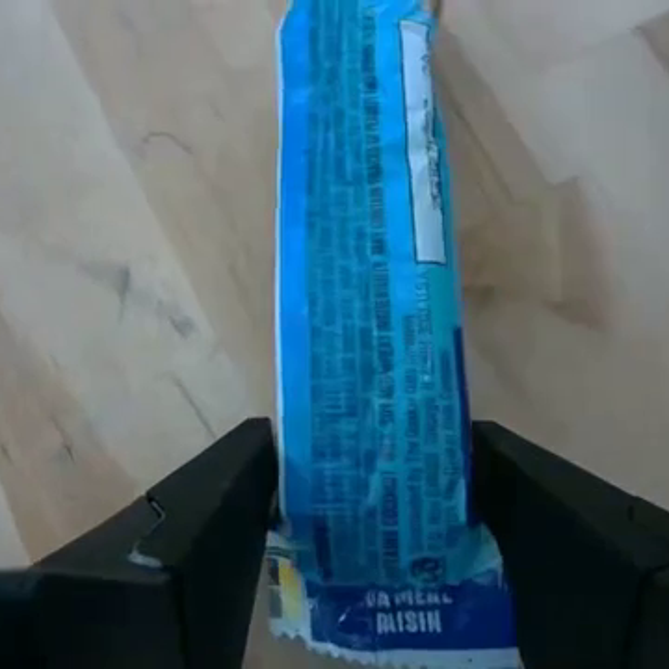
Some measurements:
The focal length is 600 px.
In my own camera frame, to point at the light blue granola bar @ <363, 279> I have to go up.
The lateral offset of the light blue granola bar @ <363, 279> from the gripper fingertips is 0.2 cm left.
